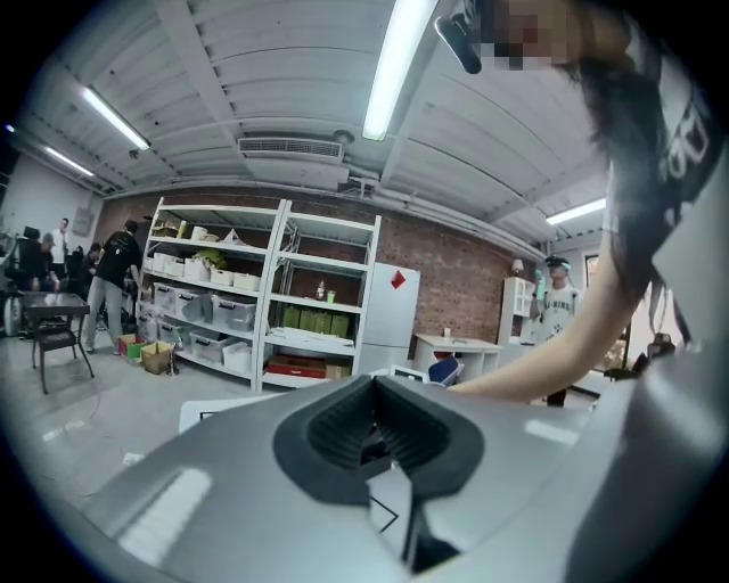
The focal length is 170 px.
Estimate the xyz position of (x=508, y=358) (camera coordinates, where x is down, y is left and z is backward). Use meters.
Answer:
(1.163, -2.440, -2.434)

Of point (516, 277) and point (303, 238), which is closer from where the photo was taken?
point (303, 238)

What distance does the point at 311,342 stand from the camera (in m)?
1.639

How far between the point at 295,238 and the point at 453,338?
108.17 inches

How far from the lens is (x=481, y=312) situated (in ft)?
9.000

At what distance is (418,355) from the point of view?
2.299 metres

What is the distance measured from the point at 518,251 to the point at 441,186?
7.162 ft

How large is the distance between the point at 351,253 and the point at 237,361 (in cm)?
189.3

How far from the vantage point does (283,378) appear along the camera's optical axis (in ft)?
5.235

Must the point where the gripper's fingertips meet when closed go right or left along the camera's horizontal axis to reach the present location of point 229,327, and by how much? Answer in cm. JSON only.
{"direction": "left", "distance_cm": 141.3}

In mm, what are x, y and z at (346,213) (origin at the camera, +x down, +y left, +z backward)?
(-1151, 331, -2372)

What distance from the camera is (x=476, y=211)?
8.376 feet

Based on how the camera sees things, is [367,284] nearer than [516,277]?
Yes

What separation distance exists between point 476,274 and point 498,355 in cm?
139.6

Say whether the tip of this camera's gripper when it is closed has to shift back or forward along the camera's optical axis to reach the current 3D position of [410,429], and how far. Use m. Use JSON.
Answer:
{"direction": "back", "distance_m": 0.043}

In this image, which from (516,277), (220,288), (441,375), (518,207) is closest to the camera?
(441,375)

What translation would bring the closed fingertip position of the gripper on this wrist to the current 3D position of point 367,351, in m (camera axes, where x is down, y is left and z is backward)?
(0.561, 0.031, -1.616)

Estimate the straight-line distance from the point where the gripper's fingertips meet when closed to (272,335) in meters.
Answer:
1.849

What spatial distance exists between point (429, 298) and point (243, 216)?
277.2 cm

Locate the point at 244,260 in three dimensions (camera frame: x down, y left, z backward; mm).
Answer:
(-445, 1741, -2069)

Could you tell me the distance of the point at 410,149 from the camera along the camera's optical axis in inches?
65.54

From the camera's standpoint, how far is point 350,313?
6.700 feet

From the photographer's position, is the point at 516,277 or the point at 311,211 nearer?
the point at 311,211

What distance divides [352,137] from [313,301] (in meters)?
1.591

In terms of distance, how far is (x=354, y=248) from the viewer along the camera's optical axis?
2351mm

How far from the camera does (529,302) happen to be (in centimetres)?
262.0

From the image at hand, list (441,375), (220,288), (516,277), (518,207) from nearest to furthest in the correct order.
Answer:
(441,375) → (220,288) → (518,207) → (516,277)
